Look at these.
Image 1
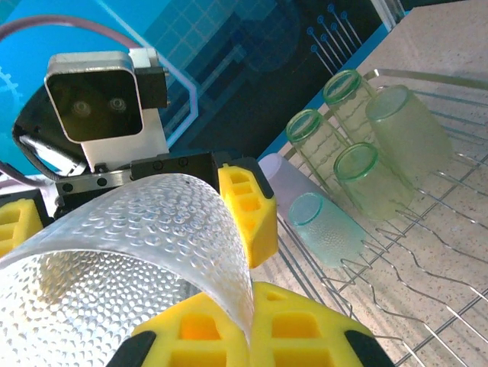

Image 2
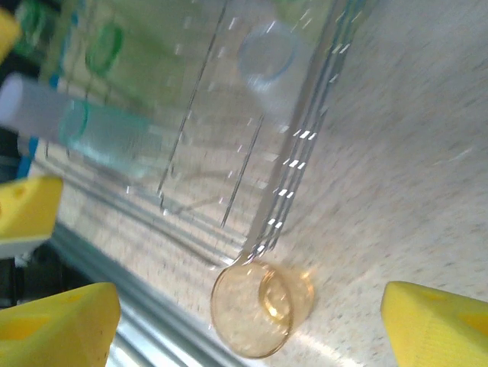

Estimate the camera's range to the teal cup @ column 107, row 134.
Roughly 32.2 cm.
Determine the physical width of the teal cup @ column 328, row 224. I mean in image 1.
Roughly 6.7 cm.
